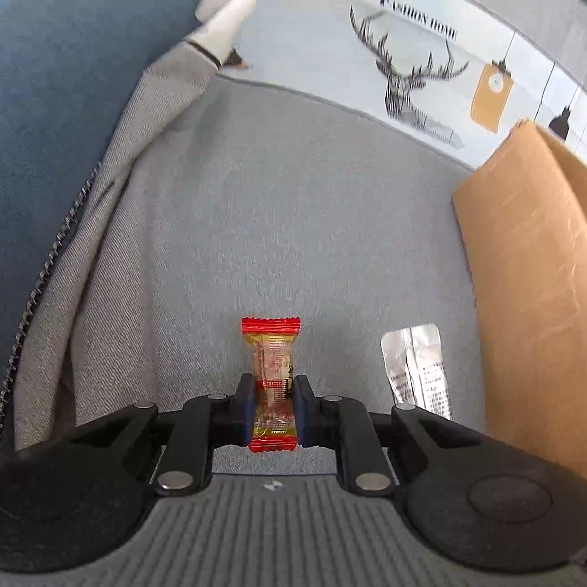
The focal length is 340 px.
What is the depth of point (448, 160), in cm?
34.5
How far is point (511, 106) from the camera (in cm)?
37.5
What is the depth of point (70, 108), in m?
0.126
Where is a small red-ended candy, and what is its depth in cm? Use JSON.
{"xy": [272, 375], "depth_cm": 15.1}
